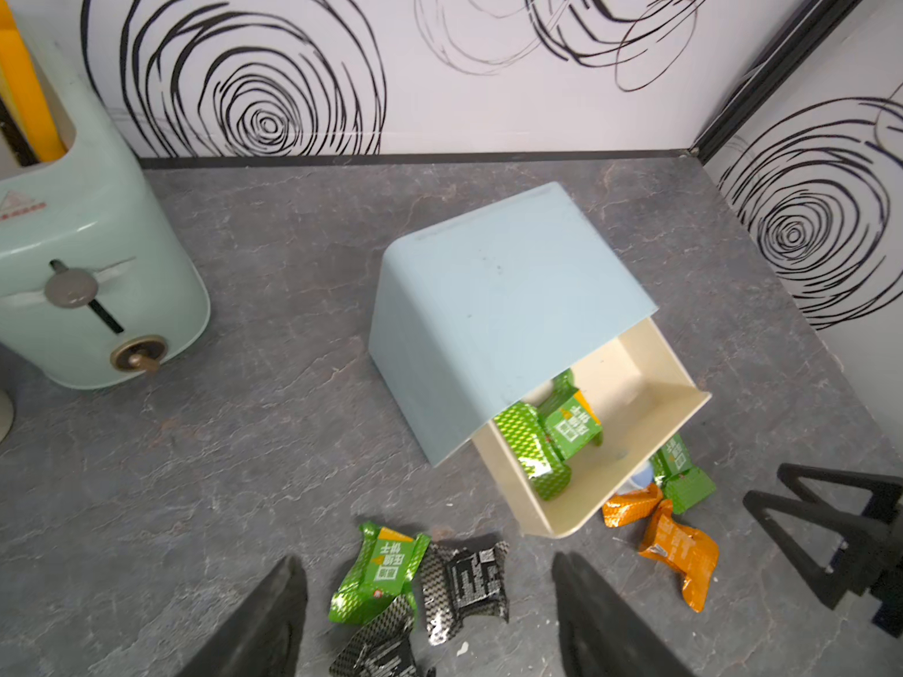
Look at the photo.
### Where in the image can you see a mint-green toaster?
(58, 240)

